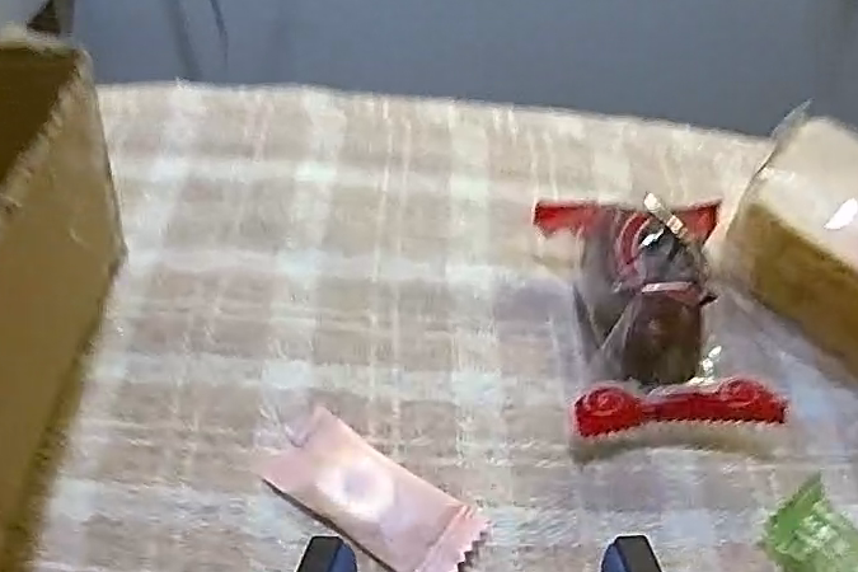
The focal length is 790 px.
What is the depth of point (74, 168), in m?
0.16
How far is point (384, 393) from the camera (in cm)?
19.2
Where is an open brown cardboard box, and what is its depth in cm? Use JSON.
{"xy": [37, 224], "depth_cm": 14.0}
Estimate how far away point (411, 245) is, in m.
0.22
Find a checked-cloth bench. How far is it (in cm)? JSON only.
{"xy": [266, 224], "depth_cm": 22.0}
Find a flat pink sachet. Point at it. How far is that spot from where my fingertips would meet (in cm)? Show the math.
Where the fingertips would meet: pixel (479, 560), depth ≈ 13.1 cm
Flat pink sachet: pixel (374, 503), depth ≈ 16.9 cm
Forward = object depth - fingertip depth = 16.9 - 13.1 = 3.8 cm
Right of the fingertips ≈ -2.3 cm
Down from the fingertips ≈ -0.2 cm
Distance = √(forward² + right² + down²) = √(3.8² + (-2.3)² + (-0.2)²) = 4.4 cm
